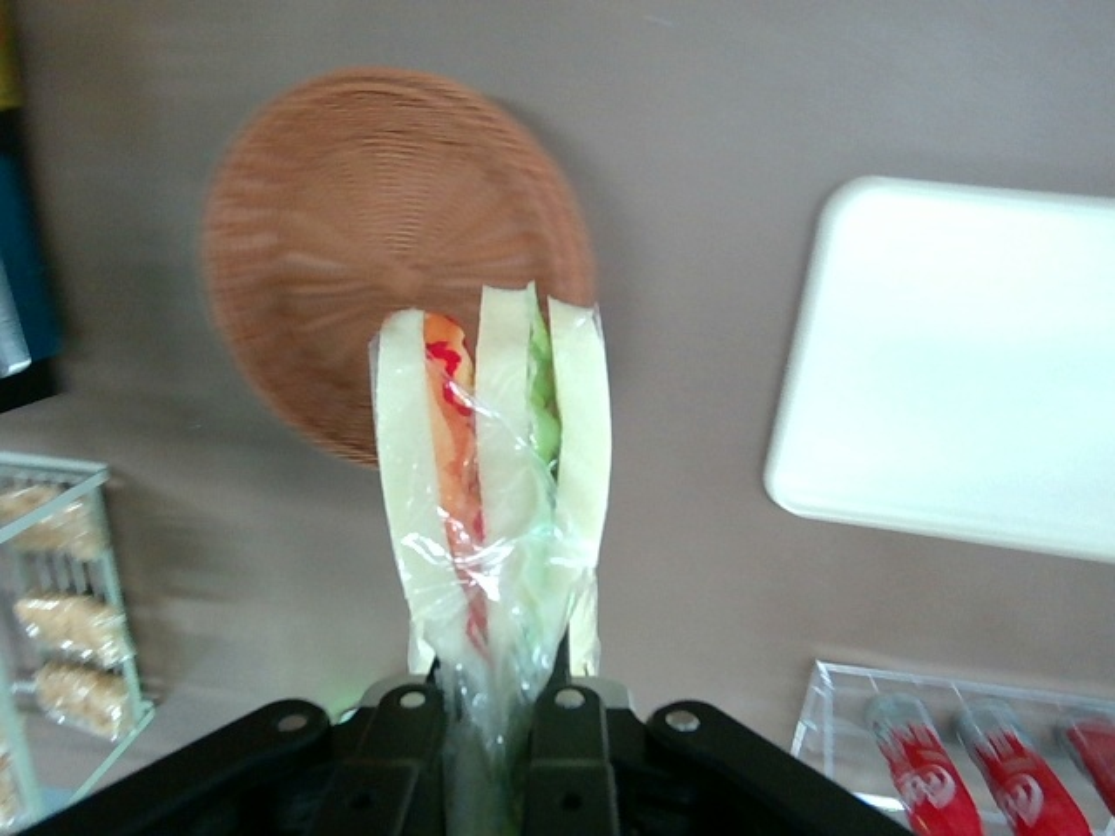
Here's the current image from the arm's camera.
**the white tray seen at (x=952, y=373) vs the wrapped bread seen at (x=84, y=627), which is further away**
The wrapped bread

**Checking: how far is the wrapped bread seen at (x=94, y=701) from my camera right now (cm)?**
About 70.0 cm

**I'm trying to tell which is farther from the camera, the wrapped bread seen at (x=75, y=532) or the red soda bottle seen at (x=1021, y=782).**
The wrapped bread

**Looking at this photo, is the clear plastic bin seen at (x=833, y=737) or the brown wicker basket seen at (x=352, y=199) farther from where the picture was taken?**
The clear plastic bin

